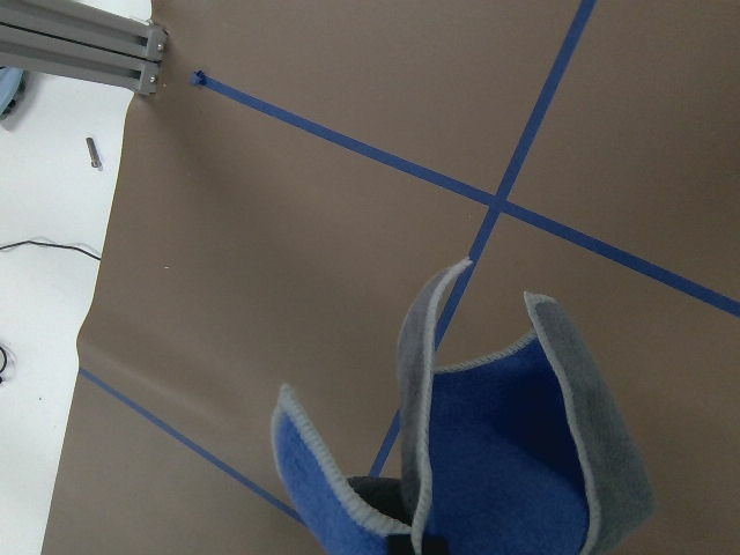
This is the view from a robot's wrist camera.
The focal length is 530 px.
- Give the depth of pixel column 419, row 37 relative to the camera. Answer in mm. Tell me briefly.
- The estimated depth of pixel column 419, row 37 from the camera is 451mm.
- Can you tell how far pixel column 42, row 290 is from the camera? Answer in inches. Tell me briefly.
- Pixel column 42, row 290 is at a depth of 33.3in.
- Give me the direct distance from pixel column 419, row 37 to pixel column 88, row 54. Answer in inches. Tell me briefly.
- distance from pixel column 419, row 37 to pixel column 88, row 54 is roughly 11.5in
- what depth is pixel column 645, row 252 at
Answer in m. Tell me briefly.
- Pixel column 645, row 252 sits 0.414m from the camera.
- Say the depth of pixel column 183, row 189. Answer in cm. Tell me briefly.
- In this image, the depth of pixel column 183, row 189 is roughly 57.4cm.
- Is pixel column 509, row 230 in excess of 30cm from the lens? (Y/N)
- Y
